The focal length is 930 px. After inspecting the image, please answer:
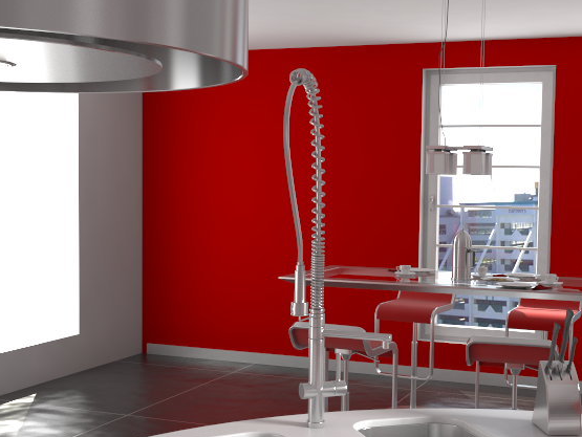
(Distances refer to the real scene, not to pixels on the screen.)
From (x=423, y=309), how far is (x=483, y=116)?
1940 millimetres

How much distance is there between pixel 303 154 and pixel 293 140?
0.47ft

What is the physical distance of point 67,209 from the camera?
7.38 metres

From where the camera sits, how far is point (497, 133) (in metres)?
7.04

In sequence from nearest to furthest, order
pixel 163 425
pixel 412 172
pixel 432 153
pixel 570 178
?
pixel 432 153, pixel 163 425, pixel 570 178, pixel 412 172

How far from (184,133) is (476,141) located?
8.18 feet

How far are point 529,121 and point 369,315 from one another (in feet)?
6.40

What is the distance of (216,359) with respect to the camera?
7.90 meters

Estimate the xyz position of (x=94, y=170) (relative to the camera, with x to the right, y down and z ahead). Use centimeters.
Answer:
(-156, -38, 752)

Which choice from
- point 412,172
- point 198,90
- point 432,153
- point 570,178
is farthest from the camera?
point 198,90

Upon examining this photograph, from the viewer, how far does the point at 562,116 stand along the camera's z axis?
6.72 meters

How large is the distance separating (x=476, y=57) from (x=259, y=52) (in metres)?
1.80

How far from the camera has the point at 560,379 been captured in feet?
7.80

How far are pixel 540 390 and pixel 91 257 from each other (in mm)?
5577

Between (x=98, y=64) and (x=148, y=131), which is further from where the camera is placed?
(x=148, y=131)

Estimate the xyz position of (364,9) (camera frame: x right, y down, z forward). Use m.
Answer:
(0.46, -1.30, 5.83)

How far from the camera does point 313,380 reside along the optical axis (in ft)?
7.93

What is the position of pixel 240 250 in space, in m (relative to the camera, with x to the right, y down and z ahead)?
(-0.42, 0.27, 7.80)

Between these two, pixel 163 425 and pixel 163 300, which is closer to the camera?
pixel 163 425

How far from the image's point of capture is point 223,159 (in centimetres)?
783

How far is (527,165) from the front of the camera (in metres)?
6.95

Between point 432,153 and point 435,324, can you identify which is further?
point 435,324

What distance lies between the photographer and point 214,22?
3.19ft
